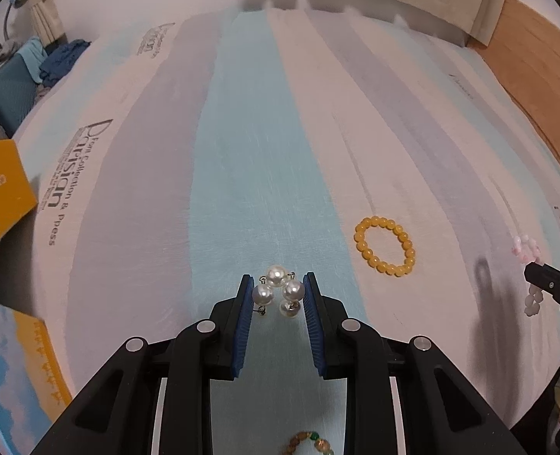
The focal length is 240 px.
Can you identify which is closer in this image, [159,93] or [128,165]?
[128,165]

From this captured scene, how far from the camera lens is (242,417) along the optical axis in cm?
14.5

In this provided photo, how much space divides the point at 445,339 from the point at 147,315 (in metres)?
0.288

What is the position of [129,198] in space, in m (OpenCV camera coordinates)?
(-0.176, -0.033, 0.237)

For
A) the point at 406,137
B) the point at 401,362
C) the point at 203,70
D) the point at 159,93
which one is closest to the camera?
the point at 401,362

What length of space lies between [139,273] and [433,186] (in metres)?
0.366

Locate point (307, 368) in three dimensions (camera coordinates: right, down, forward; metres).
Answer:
(0.023, 0.115, 0.168)

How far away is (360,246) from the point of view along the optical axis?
0.218 metres

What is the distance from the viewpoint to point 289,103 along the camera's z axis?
34.6cm

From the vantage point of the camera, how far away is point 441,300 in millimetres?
198

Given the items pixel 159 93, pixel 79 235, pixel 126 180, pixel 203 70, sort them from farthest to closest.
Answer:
pixel 203 70 → pixel 159 93 → pixel 126 180 → pixel 79 235

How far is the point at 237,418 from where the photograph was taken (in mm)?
144

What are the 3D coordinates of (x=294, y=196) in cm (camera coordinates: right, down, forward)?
(1.5, -3.3, 25.0)

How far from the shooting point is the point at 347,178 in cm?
26.7

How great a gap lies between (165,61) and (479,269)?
0.756 metres

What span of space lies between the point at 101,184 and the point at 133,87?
0.299 m

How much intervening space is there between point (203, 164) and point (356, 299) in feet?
0.727

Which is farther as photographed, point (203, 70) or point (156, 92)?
point (203, 70)

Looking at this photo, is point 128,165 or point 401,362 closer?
point 401,362

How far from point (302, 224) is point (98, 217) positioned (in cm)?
23.6

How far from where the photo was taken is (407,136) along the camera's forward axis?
32.7 centimetres

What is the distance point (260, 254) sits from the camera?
214 mm

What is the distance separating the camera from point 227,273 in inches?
8.00
